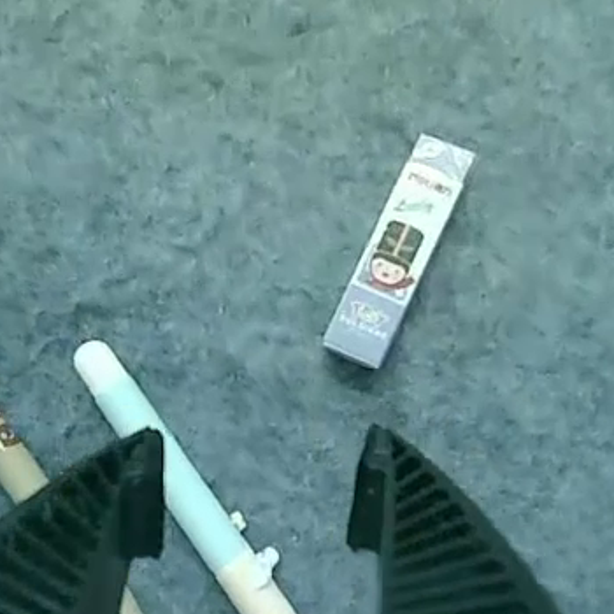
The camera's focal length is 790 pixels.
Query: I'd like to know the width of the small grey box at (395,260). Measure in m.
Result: Approx. 0.016 m
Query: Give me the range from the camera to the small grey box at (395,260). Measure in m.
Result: Approx. 0.201 m
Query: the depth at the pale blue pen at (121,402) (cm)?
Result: Approx. 21.5 cm
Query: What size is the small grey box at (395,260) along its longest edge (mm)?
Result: Approx. 61 mm
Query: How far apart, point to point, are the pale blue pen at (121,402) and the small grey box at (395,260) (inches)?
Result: Approx. 3.2 in
